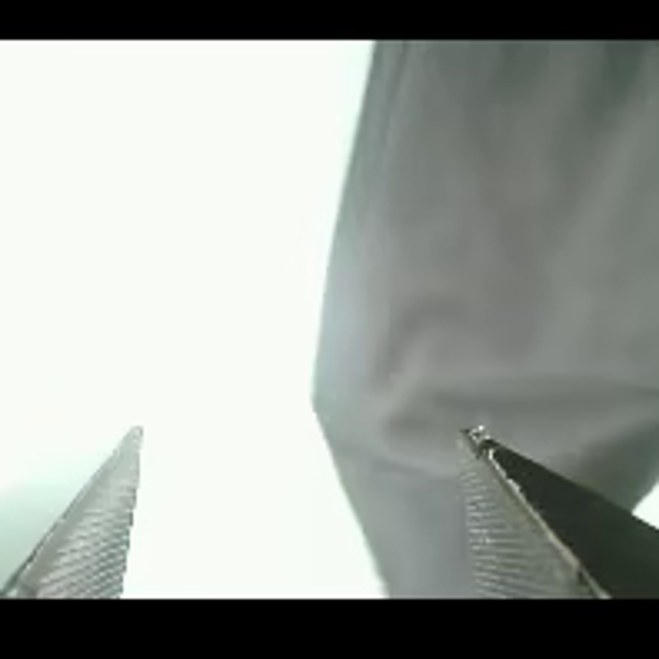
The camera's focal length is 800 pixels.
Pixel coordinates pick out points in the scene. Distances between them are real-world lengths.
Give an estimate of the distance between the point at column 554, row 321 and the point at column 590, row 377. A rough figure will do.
46 millimetres
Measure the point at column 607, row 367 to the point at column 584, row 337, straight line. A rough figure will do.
27 millimetres
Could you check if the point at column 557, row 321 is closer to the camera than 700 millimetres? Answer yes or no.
yes
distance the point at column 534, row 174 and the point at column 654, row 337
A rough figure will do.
115 millimetres
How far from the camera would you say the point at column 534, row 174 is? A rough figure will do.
239 millimetres
